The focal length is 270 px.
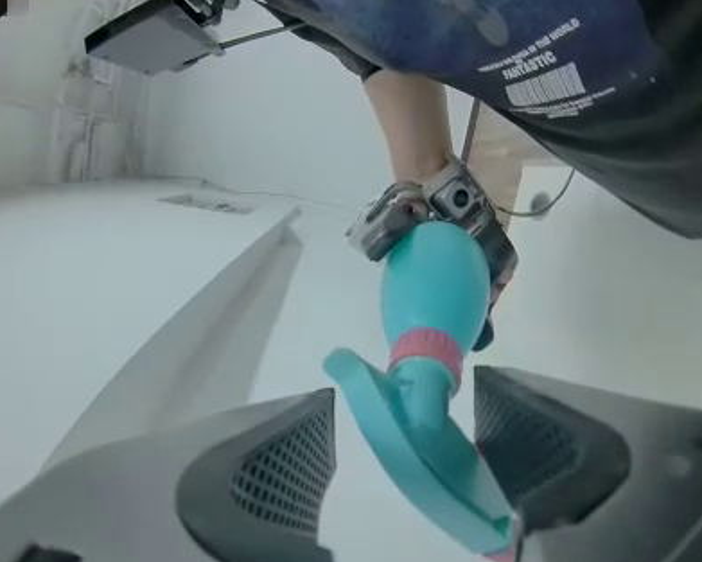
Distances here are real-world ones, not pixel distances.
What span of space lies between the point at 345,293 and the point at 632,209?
973mm

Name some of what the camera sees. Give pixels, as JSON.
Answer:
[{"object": "pink collar", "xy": [426, 345]}]

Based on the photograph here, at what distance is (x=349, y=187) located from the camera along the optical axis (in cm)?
219.4

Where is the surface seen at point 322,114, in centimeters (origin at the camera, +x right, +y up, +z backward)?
(-27.8, 135.1, -198.1)

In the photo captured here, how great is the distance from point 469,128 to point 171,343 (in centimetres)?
274.4

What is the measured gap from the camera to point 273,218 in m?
1.526

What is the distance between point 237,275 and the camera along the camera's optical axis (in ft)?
2.890

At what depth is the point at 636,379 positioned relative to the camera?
25.6 centimetres

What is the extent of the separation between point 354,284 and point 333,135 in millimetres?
1466

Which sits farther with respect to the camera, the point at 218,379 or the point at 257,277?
the point at 257,277

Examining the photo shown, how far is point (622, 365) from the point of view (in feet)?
0.932

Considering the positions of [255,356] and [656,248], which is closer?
[656,248]

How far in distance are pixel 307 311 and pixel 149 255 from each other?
1.648ft

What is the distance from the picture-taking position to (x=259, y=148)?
207.5 cm

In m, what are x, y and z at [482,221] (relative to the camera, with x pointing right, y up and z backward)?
(0.116, 0.052, -0.218)

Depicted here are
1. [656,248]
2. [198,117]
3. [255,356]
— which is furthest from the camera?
[198,117]

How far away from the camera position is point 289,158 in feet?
6.922

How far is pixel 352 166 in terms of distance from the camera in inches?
83.88
